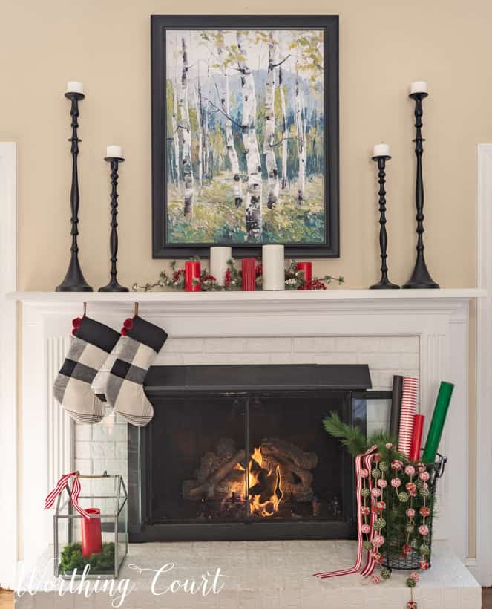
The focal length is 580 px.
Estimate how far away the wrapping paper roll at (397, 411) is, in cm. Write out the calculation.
Edges: (398, 375), (394, 438)
Real span ~ 26.3 cm
Span in the image = sqrt((398 - 394)**2 + (438 - 375)**2) = 63 px
Distance = focal length * real span / span in the image = 580 * 26.3 / 63 = 242.1 cm
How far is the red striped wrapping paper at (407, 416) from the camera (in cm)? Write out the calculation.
Edges: (411, 376), (405, 455)
Real span ~ 31.7 cm
Span in the image = sqrt((411 - 405)**2 + (455 - 376)**2) = 79 px
Distance = focal length * real span / span in the image = 580 * 31.7 / 79 = 232.7 cm
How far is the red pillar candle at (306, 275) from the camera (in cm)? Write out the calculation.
Edges: (304, 261), (306, 289)
Real span ~ 11.8 cm
Span in the image = sqrt((306 - 304)**2 + (289 - 261)**2) = 28 px
Distance = focal length * real span / span in the image = 580 * 11.8 / 28 = 244.4 cm
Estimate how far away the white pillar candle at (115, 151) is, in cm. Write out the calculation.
Edges: (105, 153), (123, 153)
Real span ~ 7.2 cm
Span in the image = 123 - 105 = 18 px
Distance = focal length * real span / span in the image = 580 * 7.2 / 18 = 232.0 cm
